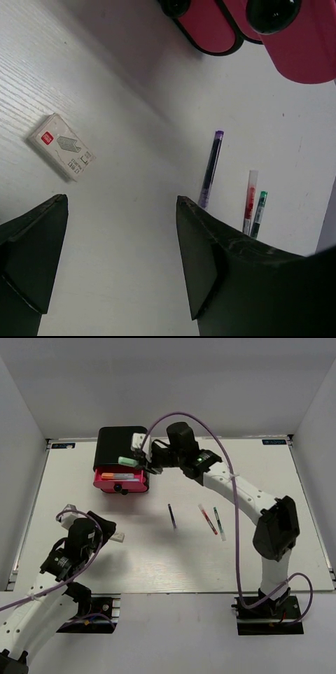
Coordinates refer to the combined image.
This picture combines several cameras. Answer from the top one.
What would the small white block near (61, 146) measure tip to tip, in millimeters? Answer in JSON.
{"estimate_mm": 53}
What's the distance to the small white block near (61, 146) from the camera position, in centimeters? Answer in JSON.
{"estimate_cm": 23.3}
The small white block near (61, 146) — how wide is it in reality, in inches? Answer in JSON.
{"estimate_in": 1.2}
